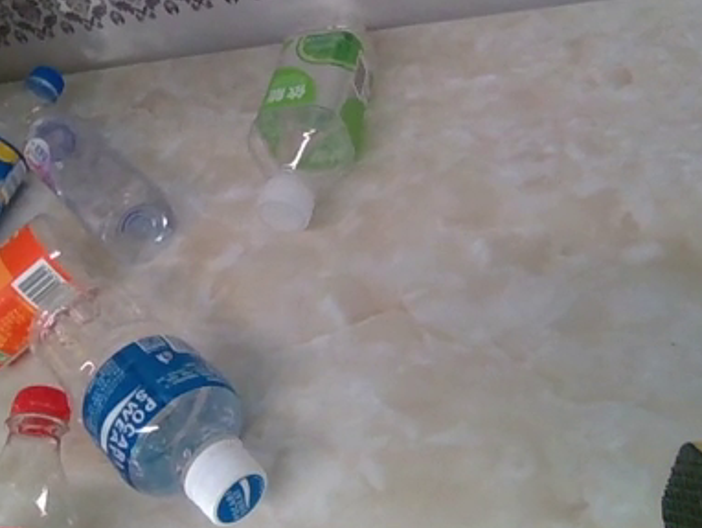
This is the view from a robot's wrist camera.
Of the pair the green-label bottle near (313,107) and the blue-label bottle near (166,416), the one farther out is the green-label bottle.
Point (186,13) sits 59.9 centimetres from the camera.
From the lens, point (421,451) is about 33.5 centimetres away.
From the lens, point (622,149) is about 40.2 centimetres away.
The range from the camera to point (570,341) is 34.4 centimetres.
The offset in depth of point (539,76) relative to point (329,427) is 10.3 centimetres.
